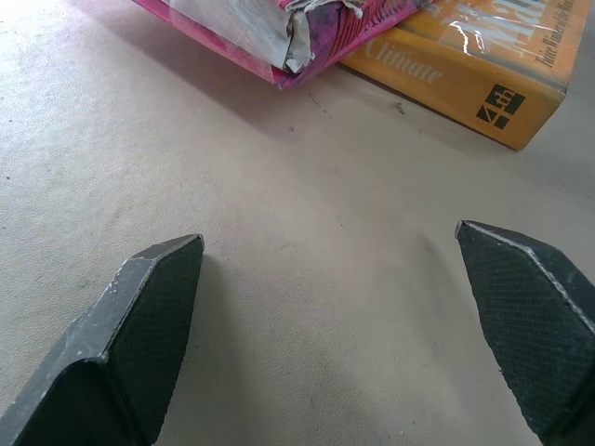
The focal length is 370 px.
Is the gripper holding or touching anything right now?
No, nothing is between its fingers.

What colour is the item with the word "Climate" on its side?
It is orange.

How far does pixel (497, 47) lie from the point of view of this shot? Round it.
14 centimeters.

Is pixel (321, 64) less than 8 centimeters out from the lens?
No.

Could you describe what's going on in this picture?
Two dark gripper fingers reach in from the lower corners over a pale, plain surface. At the top edge, a worn pink item with torn edges and an orange book are partly in view. The area between the fingers is empty.

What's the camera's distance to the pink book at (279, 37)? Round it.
11 centimeters.

